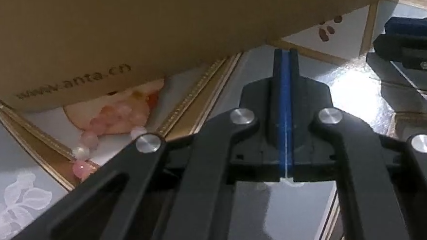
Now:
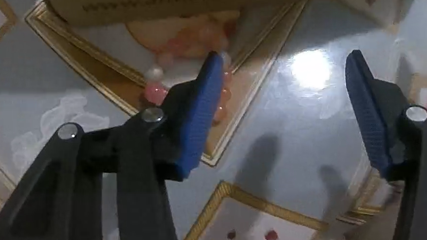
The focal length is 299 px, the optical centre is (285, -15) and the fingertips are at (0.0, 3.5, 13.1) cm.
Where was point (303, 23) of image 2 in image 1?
[235, 82]
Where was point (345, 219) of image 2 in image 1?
out of view
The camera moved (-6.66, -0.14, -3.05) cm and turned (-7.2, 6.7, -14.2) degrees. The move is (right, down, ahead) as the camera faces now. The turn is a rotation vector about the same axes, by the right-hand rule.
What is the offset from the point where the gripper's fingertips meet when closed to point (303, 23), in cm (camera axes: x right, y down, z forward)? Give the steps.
In image 1: (235, 82)
Lens distortion: small
With the camera's turn undone = (235, 82) rotated by (7.2, -6.7, 14.2) degrees = (183, 25)
Parallax in x = 183 - 303 = -120 px
Pixels from centre = 183 - 285 = -102 px
Depth = (focal length * move right - pixels from centre * move ahead) / parallax = (299 * (-6.66) - (-102) * (-3.05)) / (-120) = (-1991.34 - 311.1) / (-120) = -2302.44 / (-120) = 19.2 cm
Right of the camera = (x - centre x) * depth / focal length = (303 - 285) * 19.2 / 299 = 1.2 cm
Down from the camera = (y - centre y) * depth / focal length = (23 - (-15)) * 19.2 / 299 = 2.4 cm
Offset = (right, down, depth) - fingertips = (1.2, 2.4, 19.2) - (0.0, 3.5, 13.1) = (1.2, -1.1, 6.1) cm
Between the fingers? no
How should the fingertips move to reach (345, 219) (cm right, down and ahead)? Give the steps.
In image 1: out of view, so can't triangulate
Depth by eye: about 12.1 cm
Right of the camera: about 3.2 cm
Down from the camera: about 12.6 cm
Offset = (right, down, depth) - fingertips = (3.2, 12.6, 12.1) - (0.0, 3.5, 13.1) = (3.2, 9.1, -1.0) cm
Between the fingers? no
